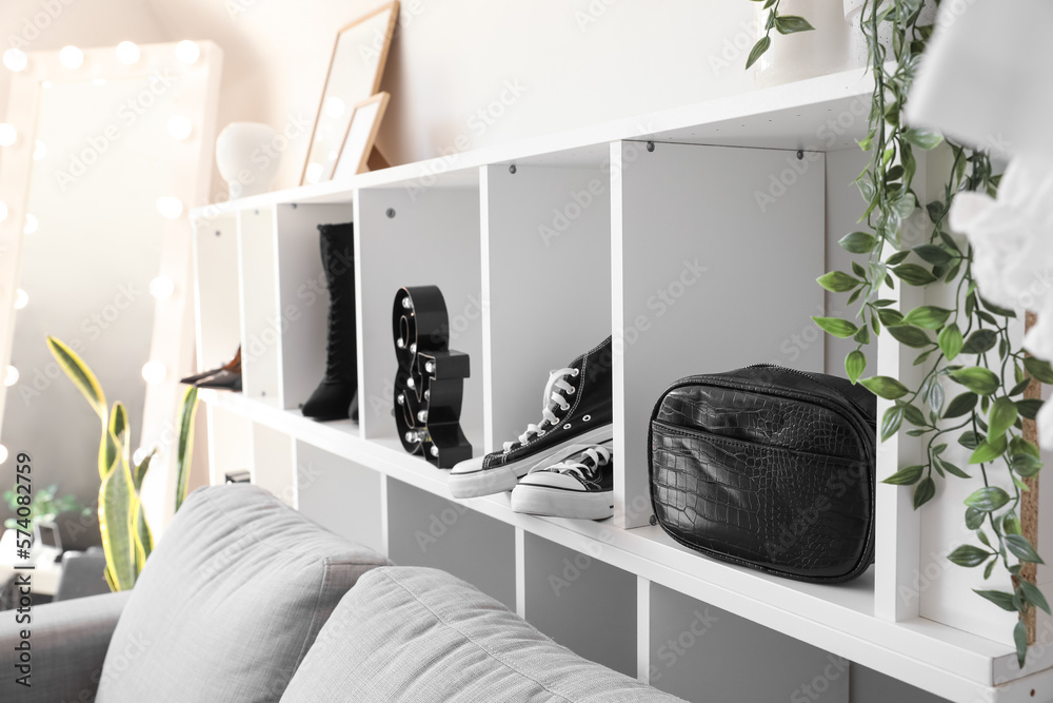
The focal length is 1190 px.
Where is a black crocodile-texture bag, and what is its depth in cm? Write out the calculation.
Location: (768, 470)
Edge pixels: (652, 415), (873, 521)
Apparent size = √((873 - 652)² + (521 - 415)²) = 245 px
Physical size ≈ 21.1 cm
Distance = focal length · physical size / apparent size = 1190 · 21.1 / 245 = 102.5 cm
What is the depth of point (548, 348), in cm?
138.9
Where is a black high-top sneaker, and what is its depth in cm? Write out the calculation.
Location: (555, 428)
Edge pixels: (454, 495), (612, 363)
Apparent size = √((612 - 454)² + (495 - 363)²) = 206 px
Physical size ≈ 22.3 cm
Distance = focal length · physical size / apparent size = 1190 · 22.3 / 206 = 128.8 cm
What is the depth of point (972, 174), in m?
0.851
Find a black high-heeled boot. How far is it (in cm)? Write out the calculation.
Location: (339, 328)
Edge pixels: (335, 418), (341, 225)
Apparent size = √((341 - 335)² + (418 - 225)²) = 193 px
Physical size ≈ 29.9 cm
Distance = focal length · physical size / apparent size = 1190 · 29.9 / 193 = 184.4 cm
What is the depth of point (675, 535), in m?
1.107
